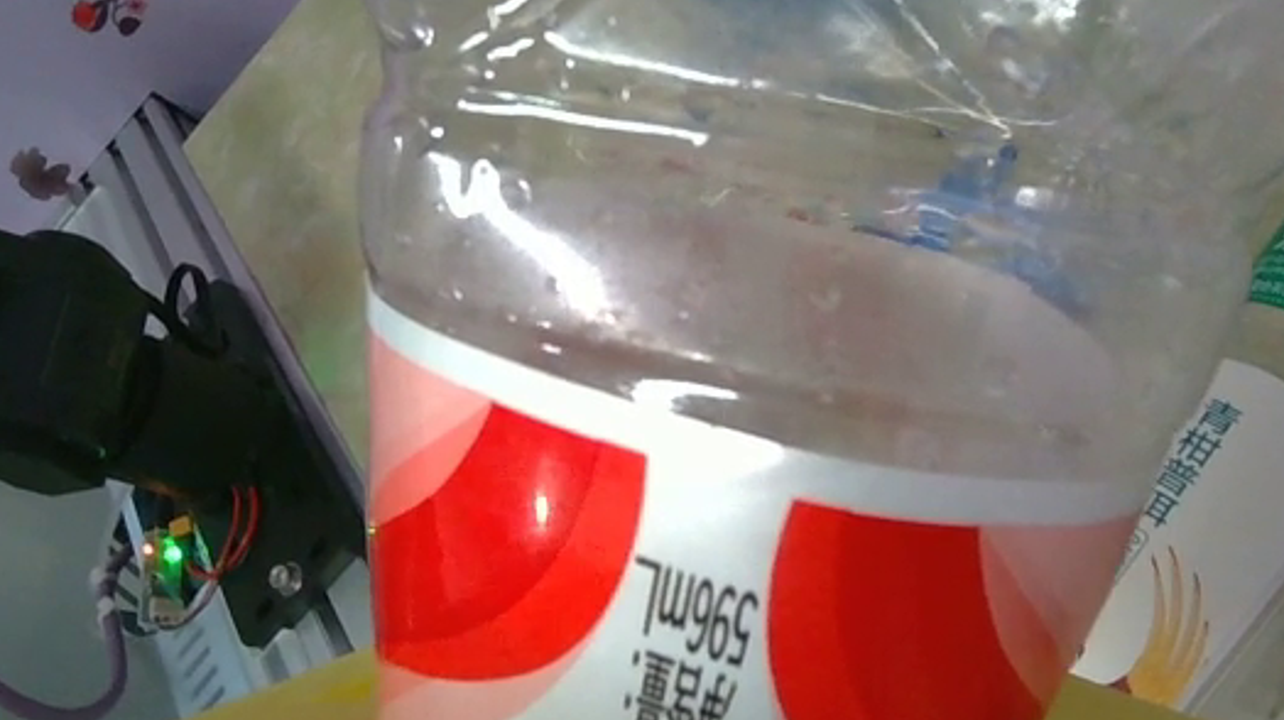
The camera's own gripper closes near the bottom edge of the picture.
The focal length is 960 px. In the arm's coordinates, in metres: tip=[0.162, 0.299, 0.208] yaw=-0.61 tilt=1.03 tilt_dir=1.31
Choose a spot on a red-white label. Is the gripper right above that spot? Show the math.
Red-white label: at (702, 660)
Going straight down, the gripper lands at: (669, 686)
Error right in the picture ~ 0.023 m
Error up in the picture ~ -0.003 m
Picture right, in the arm's axes = (cos(yaw), sin(yaw)) = (cos(-0.61), sin(-0.61)) = (0.820, -0.573)
Picture up, in the arm's axes = (-sin(yaw), cos(yaw)) = (0.573, 0.820)
Move = error right * picture right + error up * picture up = 0.023 * (0.820, -0.573) + (-0.003) * (0.573, 0.820) = (0.017, -0.016) m
Goal = tip + move = (0.162, 0.299) + (0.017, -0.016) = (0.179, 0.283) m
Distance to move = sqrt(0.017**2 + (-0.016)**2) = 0.023 m
Lined up (within 0.02 m)? 0.023 >= 0.02, so no
